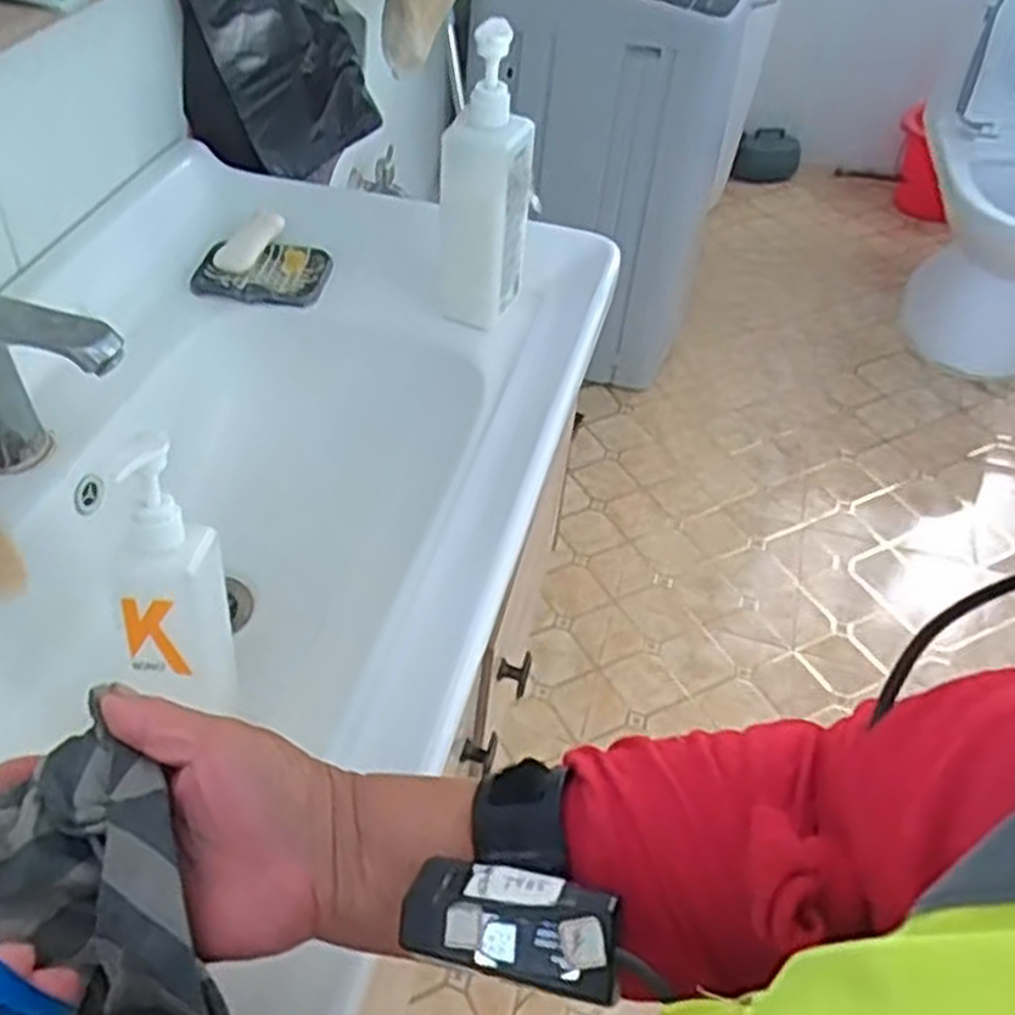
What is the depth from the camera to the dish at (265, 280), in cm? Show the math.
Edge pixels: (197, 266), (329, 277)
Real size parallel to the image plane ~ 12.3 cm
Size in pixels = sqrt((329 - 197)**2 + (277 - 266)**2) = 132 px
Focal length ~ 930 px
Depth = focal length * real size / size in pixels = 930 * 12.3 / 132 = 86.7 cm
